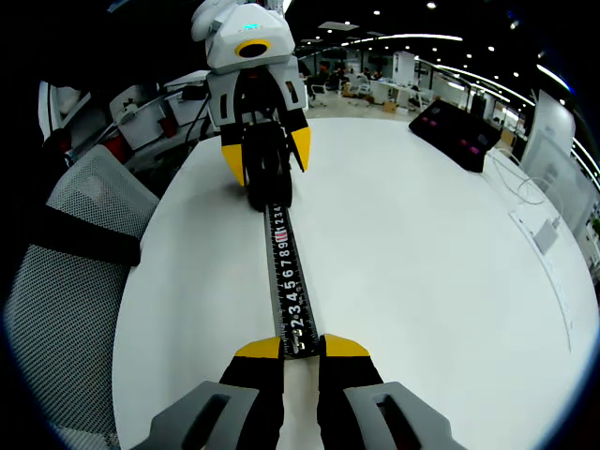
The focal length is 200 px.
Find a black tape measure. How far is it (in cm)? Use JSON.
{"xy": [298, 335], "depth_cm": 11.6}
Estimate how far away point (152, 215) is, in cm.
26.5
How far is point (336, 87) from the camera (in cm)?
383.7
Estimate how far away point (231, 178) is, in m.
0.285
